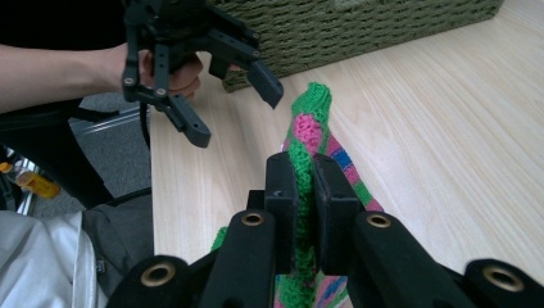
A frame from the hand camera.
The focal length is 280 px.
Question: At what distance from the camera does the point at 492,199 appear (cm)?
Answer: Approx. 24.4 centimetres.

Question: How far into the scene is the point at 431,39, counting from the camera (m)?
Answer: Approx. 0.366 metres.

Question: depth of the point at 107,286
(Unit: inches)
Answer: Approx. 13.3 inches.

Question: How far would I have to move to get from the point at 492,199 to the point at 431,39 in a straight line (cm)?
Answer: Approx. 22.8 centimetres.

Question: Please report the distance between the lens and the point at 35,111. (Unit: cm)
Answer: Approx. 34.3 centimetres.

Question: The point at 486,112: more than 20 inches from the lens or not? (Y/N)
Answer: N.

